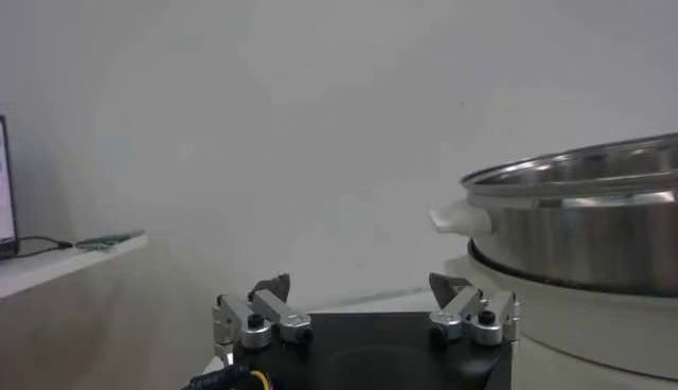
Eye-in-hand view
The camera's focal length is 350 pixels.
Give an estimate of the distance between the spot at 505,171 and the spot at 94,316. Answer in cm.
83.2 centimetres.
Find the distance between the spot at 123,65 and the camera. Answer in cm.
65.9 centimetres.
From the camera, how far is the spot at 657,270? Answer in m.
0.204 metres.
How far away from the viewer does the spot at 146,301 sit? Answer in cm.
71.1 centimetres.
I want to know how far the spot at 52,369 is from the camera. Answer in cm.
74.7 centimetres.
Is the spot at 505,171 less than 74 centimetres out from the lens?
Yes.
